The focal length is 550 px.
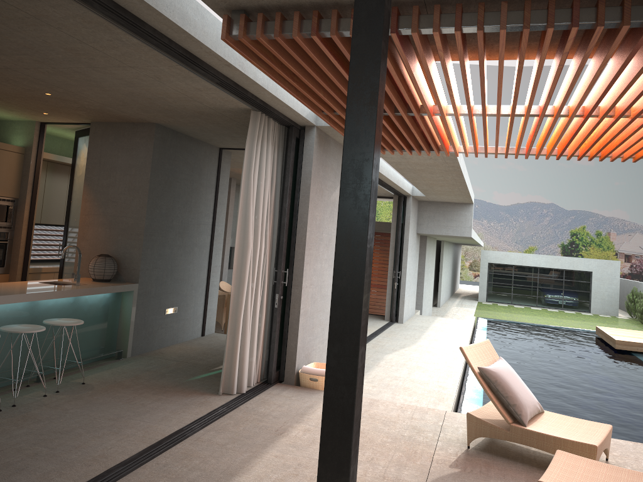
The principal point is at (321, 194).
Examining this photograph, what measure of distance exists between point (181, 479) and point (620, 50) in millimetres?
3830

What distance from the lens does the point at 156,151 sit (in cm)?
715

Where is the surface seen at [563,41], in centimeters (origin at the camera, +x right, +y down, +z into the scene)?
(133, -84, 304)

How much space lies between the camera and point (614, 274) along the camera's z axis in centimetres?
2813

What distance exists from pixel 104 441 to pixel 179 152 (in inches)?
169

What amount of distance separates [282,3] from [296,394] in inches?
166

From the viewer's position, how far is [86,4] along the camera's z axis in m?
3.37

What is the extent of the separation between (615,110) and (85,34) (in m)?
4.05

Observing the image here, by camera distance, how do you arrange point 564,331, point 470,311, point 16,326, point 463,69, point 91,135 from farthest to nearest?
point 470,311 > point 564,331 > point 91,135 > point 16,326 > point 463,69

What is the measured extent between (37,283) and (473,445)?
15.8 ft

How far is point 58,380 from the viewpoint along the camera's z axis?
5644 mm

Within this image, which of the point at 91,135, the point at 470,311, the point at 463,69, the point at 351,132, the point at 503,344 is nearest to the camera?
the point at 351,132

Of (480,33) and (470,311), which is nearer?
(480,33)

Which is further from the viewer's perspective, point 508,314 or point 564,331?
point 508,314

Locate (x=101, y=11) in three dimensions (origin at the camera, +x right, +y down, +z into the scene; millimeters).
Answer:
(-1338, -1112, 3373)

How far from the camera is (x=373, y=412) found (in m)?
5.48

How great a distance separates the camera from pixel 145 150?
280 inches

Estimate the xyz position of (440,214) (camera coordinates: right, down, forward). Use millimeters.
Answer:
(3315, 571, 15458)

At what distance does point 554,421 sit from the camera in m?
4.75

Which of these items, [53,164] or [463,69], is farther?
[53,164]

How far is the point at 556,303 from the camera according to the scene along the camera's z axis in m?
28.9

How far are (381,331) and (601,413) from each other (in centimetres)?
569

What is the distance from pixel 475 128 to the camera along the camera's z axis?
18.0 ft
